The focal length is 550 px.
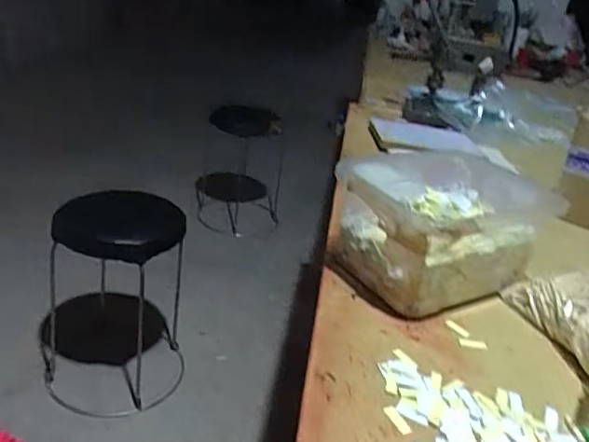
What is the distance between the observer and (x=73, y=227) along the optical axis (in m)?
1.184

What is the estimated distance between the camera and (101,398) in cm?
133.4

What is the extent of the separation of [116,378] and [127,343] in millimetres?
113

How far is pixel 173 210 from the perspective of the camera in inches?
49.34

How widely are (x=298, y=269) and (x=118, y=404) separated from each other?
30.53 inches

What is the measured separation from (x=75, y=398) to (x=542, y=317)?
1133 millimetres

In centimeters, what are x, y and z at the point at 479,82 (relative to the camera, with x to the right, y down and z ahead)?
(44.9, -33.6, 134.2)

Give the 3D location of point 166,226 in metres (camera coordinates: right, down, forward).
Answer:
(-0.273, 0.011, 1.179)

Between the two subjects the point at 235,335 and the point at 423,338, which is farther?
the point at 235,335

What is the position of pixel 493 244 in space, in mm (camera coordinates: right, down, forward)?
(222, 26, 617)

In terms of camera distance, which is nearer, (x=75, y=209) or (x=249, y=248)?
(x=75, y=209)

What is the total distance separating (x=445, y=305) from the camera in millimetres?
603

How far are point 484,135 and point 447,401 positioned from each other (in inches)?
40.43

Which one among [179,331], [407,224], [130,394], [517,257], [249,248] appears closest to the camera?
[407,224]

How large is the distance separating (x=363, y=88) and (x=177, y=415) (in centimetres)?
112.6

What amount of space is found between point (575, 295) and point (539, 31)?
232.1 centimetres

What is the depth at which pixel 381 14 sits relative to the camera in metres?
2.710

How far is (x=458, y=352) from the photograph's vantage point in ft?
1.817

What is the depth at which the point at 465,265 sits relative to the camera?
1.941 feet

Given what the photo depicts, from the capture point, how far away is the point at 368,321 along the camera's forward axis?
576 mm

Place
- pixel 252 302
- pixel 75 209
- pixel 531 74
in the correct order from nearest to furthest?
1. pixel 75 209
2. pixel 252 302
3. pixel 531 74

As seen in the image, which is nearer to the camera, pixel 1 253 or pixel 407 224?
pixel 407 224

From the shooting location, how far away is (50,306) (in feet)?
4.933
